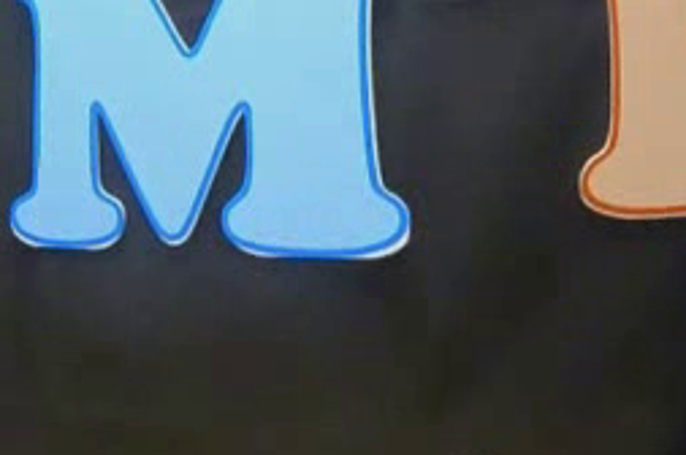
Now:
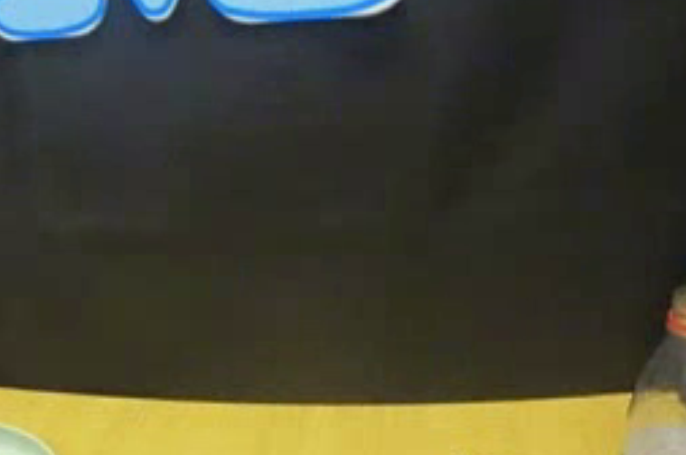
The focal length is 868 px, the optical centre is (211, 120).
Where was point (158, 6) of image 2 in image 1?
[175, 231]
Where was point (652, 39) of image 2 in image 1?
[636, 276]
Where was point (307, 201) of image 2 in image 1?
[305, 409]
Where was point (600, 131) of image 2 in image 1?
[580, 356]
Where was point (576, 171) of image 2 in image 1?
[555, 391]
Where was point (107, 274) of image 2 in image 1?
out of view
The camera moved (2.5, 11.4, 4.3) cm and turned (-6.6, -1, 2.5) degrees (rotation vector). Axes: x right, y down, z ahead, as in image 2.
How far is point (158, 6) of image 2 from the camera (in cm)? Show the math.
Match in image 1: (175, 231)
Lens distortion: too large to triangulate
Depth by eye ~ 65.1 cm
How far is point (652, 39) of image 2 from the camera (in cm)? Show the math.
Match in image 1: (636, 276)
Lens distortion: too large to triangulate
Depth by eye ~ 55.3 cm
